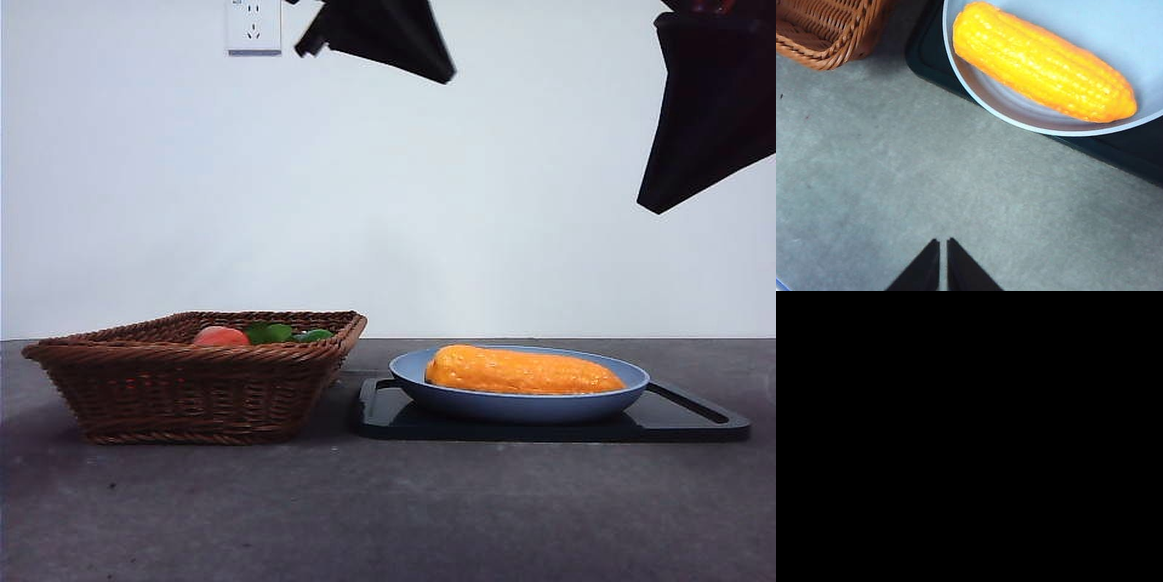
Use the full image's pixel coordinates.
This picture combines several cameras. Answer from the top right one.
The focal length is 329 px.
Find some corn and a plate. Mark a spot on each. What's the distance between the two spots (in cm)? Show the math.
Corn: pixel (1045, 61), depth: about 21.2 cm
Plate: pixel (994, 104), depth: about 24.3 cm
Gap in the image plane: about 3.4 cm
Depth gap = 24.3 - 21.2 = 3.1 cm
Total distance = sqrt(gap in the image plane^2 + depth gap^2) = sqrt(3.4^2 + 3.1^2) = 4.6 cm
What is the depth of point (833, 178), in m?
0.304
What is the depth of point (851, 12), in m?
0.314
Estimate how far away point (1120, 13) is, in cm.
23.9
